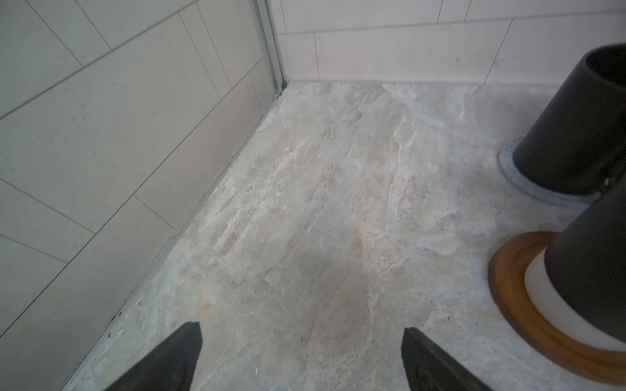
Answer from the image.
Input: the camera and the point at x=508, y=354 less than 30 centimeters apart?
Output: Yes
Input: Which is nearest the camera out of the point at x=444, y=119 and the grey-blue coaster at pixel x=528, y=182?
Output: The grey-blue coaster at pixel x=528, y=182
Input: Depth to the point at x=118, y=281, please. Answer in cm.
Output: 30.1 centimeters
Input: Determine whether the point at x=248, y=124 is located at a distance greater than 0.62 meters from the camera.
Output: No
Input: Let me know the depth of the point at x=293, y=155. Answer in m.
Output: 0.349 meters
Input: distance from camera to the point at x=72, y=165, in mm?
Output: 236 millimeters
